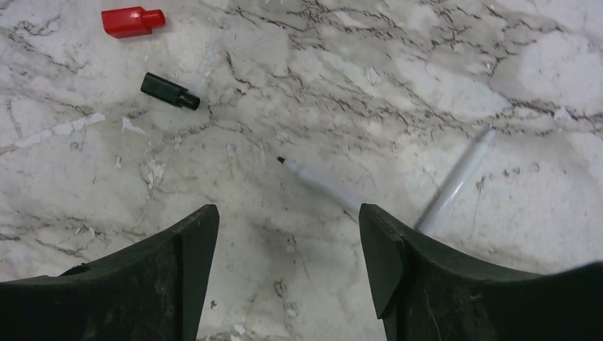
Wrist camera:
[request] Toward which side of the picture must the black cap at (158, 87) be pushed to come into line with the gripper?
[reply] Right
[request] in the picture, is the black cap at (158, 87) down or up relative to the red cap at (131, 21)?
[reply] Down
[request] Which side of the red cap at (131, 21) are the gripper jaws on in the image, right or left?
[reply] Right
